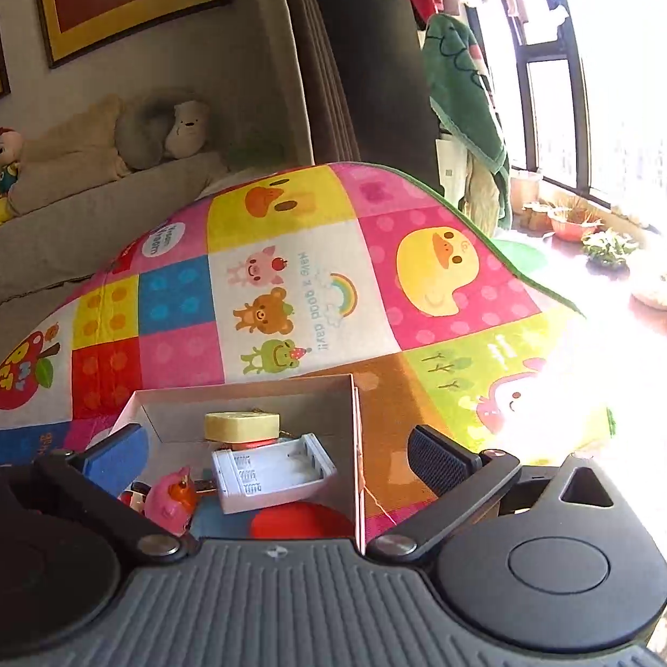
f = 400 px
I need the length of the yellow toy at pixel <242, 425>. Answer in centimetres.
Approx. 5.7 centimetres

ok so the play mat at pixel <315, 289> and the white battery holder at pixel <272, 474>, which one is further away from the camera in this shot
The play mat

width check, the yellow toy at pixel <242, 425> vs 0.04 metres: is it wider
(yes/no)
No

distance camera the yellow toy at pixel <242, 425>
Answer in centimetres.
Approx. 27.2 centimetres

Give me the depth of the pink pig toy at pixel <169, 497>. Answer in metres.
Approx. 0.246 metres

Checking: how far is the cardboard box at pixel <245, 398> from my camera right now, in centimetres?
Approx. 33.1 centimetres

